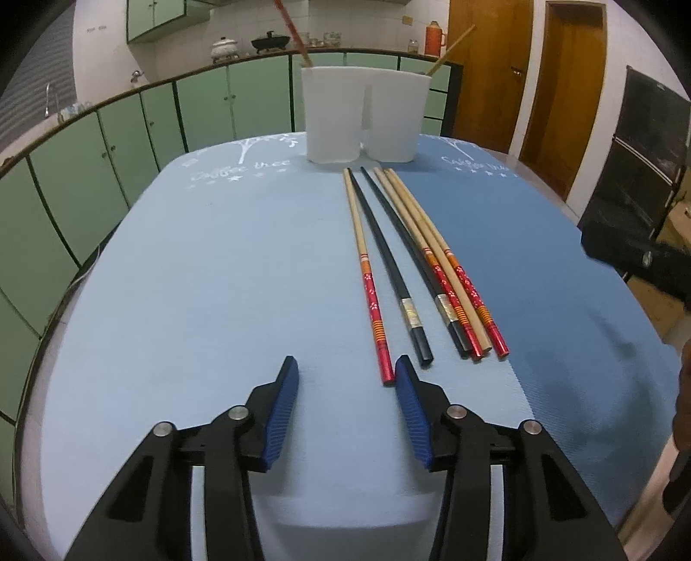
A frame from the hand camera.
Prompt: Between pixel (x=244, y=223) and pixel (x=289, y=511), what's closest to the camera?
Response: Pixel (x=289, y=511).

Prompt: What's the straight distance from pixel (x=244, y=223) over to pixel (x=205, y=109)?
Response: 207.5 centimetres.

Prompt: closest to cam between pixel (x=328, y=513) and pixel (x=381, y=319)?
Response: Pixel (x=328, y=513).

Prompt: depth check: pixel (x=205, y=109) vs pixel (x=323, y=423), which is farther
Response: Pixel (x=205, y=109).

